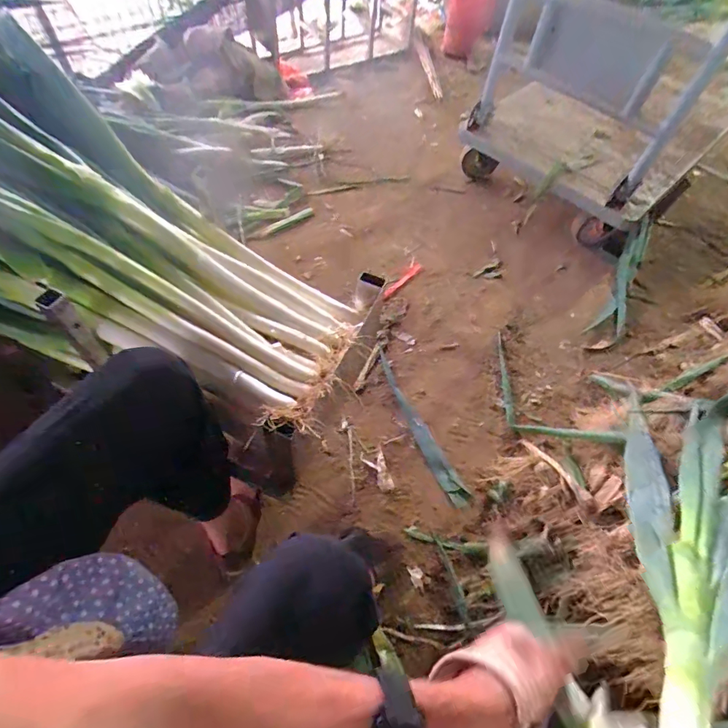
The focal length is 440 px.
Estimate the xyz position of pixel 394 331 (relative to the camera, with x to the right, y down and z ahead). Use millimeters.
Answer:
(71, -76, 1027)

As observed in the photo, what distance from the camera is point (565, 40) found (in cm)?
93.8

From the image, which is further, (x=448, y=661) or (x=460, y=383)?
(x=460, y=383)

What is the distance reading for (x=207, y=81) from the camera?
4.419ft

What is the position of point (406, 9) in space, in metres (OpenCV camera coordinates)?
(0.173, -1.440, 1.771)

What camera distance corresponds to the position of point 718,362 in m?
0.863

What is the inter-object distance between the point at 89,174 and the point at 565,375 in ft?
3.177

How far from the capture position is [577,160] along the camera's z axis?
3.618 ft

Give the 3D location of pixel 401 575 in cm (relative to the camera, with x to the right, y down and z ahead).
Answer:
(6.3, 35.8, 73.7)

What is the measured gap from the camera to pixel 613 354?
1007mm

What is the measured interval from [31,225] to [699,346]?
120.6 centimetres

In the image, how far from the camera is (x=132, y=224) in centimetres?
62.0

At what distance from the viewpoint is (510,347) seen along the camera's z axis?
101.6 cm

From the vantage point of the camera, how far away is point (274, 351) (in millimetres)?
607

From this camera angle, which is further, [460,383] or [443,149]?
[443,149]

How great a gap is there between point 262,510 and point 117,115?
4.193 ft

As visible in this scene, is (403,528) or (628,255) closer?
(403,528)

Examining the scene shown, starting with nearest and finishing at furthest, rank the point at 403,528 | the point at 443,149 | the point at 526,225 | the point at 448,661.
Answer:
1. the point at 448,661
2. the point at 403,528
3. the point at 526,225
4. the point at 443,149

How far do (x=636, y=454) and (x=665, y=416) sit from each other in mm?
113

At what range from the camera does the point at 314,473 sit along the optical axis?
82.7 cm

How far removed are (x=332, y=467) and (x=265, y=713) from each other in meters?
0.577

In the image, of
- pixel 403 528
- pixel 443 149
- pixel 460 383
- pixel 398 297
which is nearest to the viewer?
pixel 403 528

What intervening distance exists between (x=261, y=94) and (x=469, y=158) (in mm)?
713
